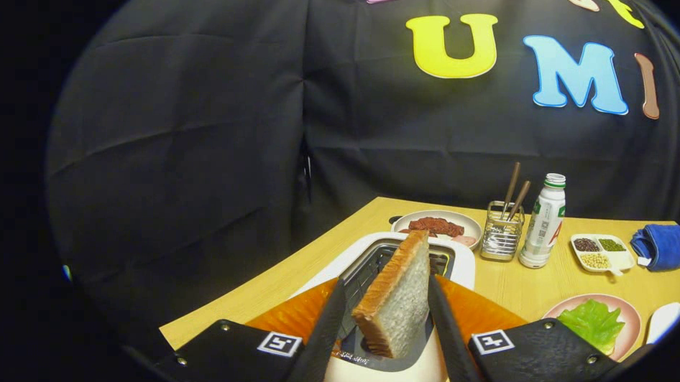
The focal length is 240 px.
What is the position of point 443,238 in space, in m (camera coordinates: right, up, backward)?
(0.224, -0.121, -0.473)

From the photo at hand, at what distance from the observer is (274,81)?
80.9cm

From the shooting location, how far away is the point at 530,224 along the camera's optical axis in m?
0.32

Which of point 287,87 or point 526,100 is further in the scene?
point 287,87

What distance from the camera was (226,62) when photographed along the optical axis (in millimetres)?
618

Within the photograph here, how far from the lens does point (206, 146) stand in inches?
25.39

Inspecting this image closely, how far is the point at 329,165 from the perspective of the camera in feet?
3.26

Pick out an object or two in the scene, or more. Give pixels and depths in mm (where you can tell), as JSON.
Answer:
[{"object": "white bottle", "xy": [544, 221], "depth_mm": 284}, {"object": "wooden table", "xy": [534, 286], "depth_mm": 270}, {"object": "blue cloth", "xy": [662, 245]}, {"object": "pink plate", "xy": [570, 304], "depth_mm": 182}]

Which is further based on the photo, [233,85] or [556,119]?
[233,85]

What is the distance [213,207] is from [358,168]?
56.3 centimetres

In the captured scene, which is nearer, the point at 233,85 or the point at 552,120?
the point at 552,120

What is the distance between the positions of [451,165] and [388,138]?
0.825 ft

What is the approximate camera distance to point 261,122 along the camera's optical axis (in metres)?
0.81

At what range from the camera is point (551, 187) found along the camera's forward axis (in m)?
0.27

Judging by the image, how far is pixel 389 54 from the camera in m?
0.73

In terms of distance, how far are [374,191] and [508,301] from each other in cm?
68.9

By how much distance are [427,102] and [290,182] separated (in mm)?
639

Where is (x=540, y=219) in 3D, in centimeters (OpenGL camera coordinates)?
(33.5, -5.9, -29.0)
